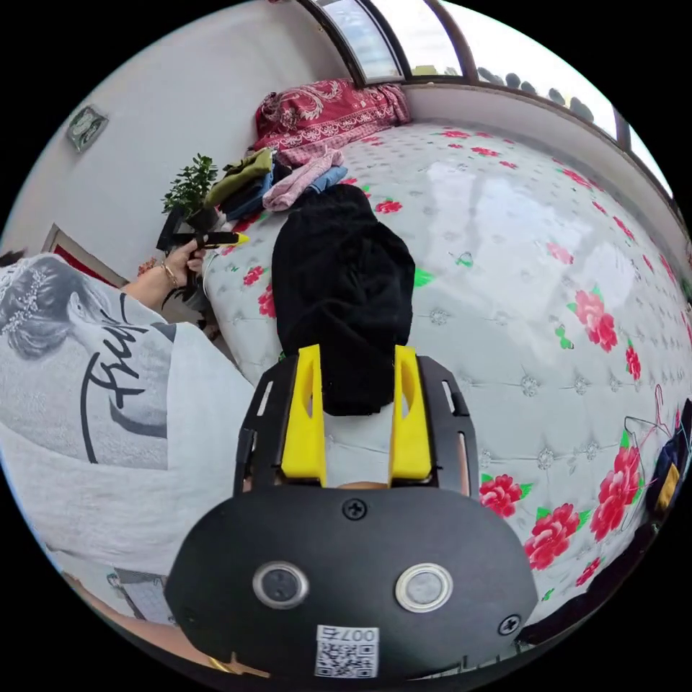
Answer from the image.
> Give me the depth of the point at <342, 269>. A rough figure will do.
0.41m
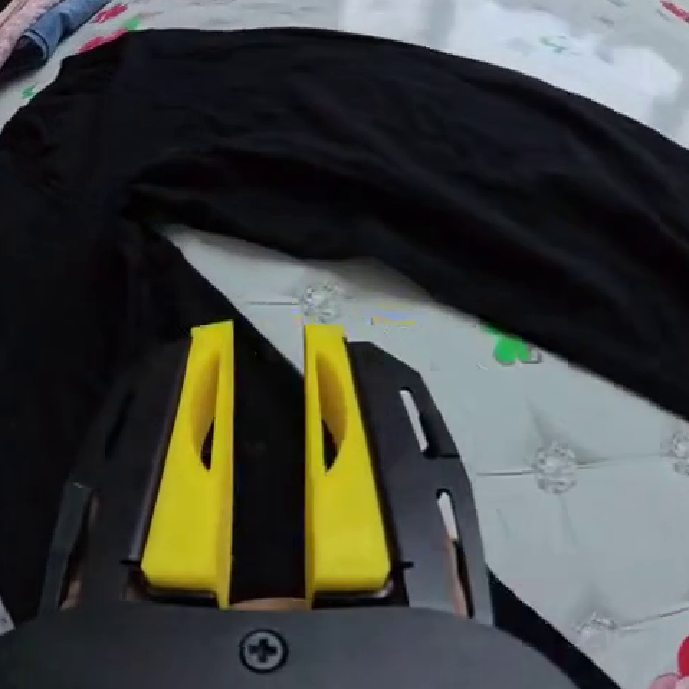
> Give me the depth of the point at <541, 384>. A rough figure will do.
0.29m
